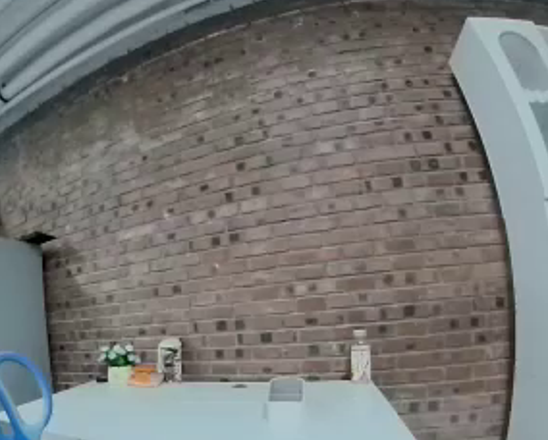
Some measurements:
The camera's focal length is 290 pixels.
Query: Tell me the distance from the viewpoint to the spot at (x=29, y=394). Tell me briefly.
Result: The spot at (x=29, y=394) sits about 858 millimetres away.
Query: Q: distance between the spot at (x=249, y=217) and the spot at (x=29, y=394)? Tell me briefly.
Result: My estimate is 1331 millimetres.
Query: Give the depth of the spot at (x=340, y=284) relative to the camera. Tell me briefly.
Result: The depth is 1114 millimetres.
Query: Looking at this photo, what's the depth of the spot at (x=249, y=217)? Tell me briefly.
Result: Estimated at 1210 millimetres.
